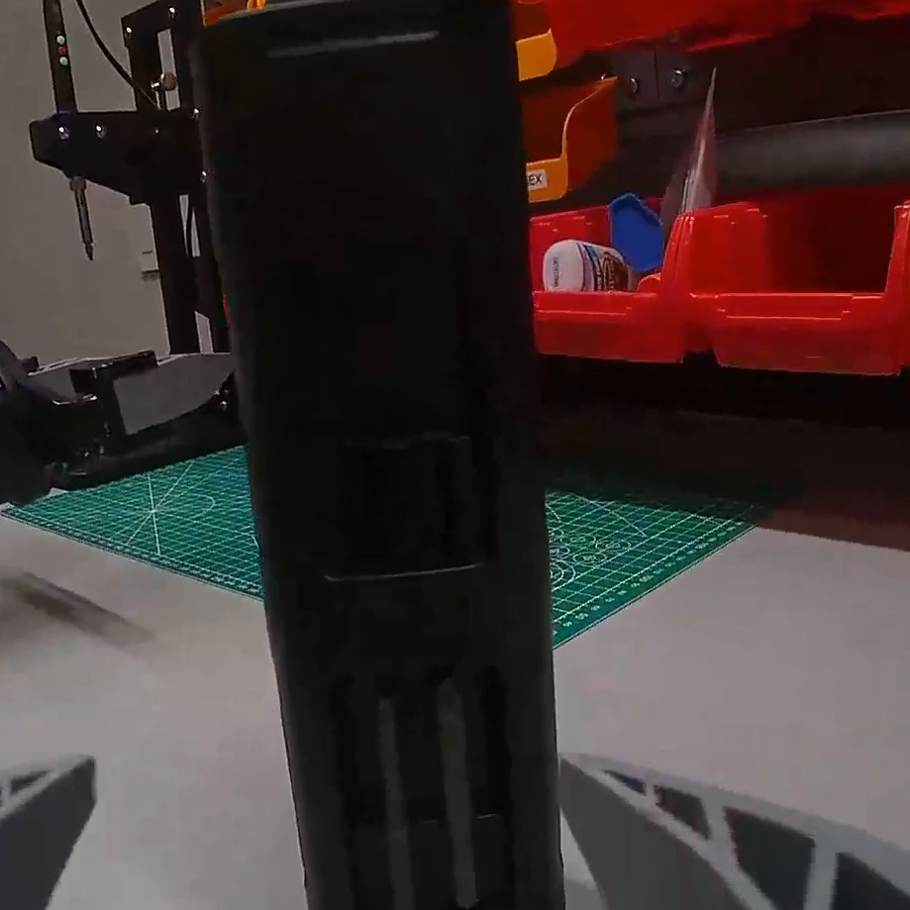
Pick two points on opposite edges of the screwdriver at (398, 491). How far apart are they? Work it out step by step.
Real span ≈ 5.2 cm
Edges: (251, 510), (539, 474)
Span in pixels = √((539 - 251)² + (510 - 474)²) = 290 px
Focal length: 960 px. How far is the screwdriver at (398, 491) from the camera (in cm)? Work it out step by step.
Distance = focal length · real span / span in pixels = 960 · 5.2 / 290 = 17.2 cm
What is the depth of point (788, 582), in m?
0.399
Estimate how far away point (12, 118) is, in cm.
155.2
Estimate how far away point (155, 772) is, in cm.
31.0
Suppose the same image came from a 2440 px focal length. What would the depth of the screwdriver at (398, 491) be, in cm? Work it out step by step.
Distance = focal length · real span / span in pixels = 2440 · 5.2 / 290 = 43.8 cm
